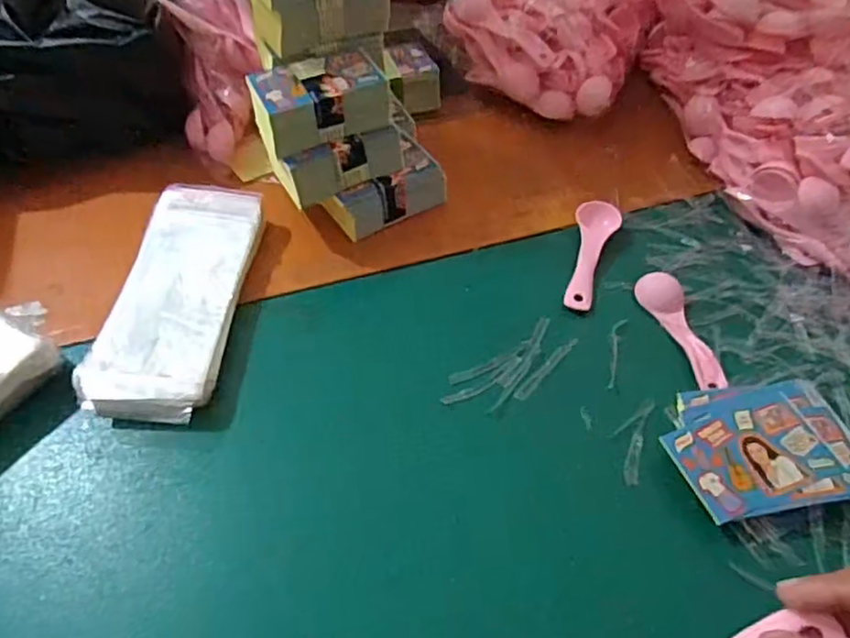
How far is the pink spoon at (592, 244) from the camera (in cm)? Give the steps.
Edge pixels: (601, 200), (585, 312)
Actual size across the line of sight ≈ 8.9 cm
Size in pixels = sqrt((601 - 585)^2 + (312 - 200)^2) = 113 px
Focal length ≈ 660 px
Distance = focal length * actual size / size in pixels = 660 * 8.9 / 113 = 52.0 cm
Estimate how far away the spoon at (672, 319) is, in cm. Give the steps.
Edge pixels: (645, 274), (726, 387)
Actual size across the line of sight ≈ 10.2 cm
Size in pixels = sqrt((726 - 645)^2 + (387 - 274)^2) = 139 px
Distance = focal length * actual size / size in pixels = 660 * 10.2 / 139 = 48.4 cm
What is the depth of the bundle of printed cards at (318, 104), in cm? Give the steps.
Edge pixels: (255, 119), (387, 82)
Actual size across the line of sight ≈ 10.4 cm
Size in pixels = sqrt((387 - 255)^2 + (119 - 82)^2) = 137 px
Distance = focal length * actual size / size in pixels = 660 * 10.4 / 137 = 50.1 cm
